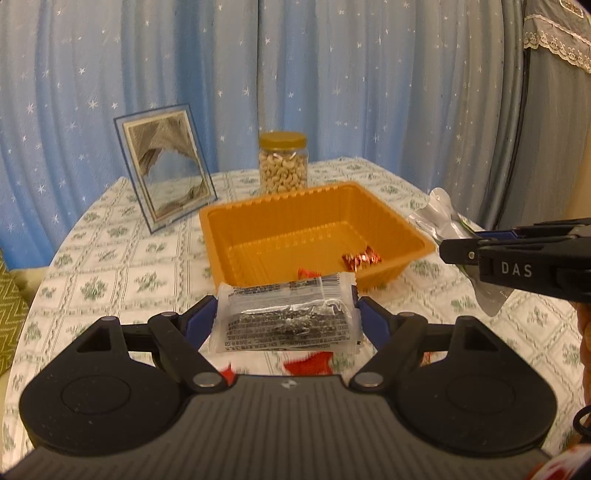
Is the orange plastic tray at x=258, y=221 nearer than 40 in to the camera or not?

yes

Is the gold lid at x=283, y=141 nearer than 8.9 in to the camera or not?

no

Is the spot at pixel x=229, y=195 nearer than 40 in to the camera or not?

yes

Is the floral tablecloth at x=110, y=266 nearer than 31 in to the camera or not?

yes

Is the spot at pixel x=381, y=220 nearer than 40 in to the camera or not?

yes

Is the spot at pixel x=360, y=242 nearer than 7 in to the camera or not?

no

